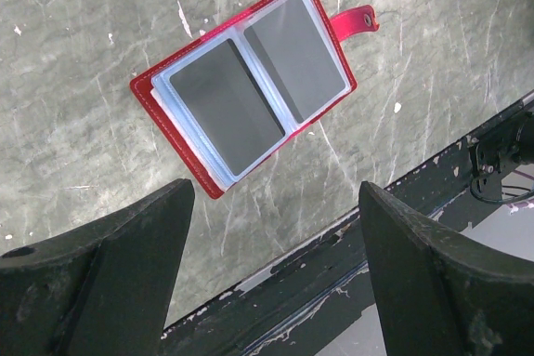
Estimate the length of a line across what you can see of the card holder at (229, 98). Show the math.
Real size ≈ 9.9 cm
Edge pixels: (216, 28), (286, 141)
Apparent size = √((286 - 216)² + (141 - 28)²) = 133 px
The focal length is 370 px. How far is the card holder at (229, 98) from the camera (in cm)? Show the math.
Depth = focal length · real size / apparent size = 370 · 9.9 / 133 = 27.5 cm
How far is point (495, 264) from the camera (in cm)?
6.5
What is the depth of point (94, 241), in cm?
8.3
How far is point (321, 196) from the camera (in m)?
0.33
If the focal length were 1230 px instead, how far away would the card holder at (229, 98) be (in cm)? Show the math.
Depth = focal length · real size / apparent size = 1230 · 9.9 / 133 = 91.6 cm
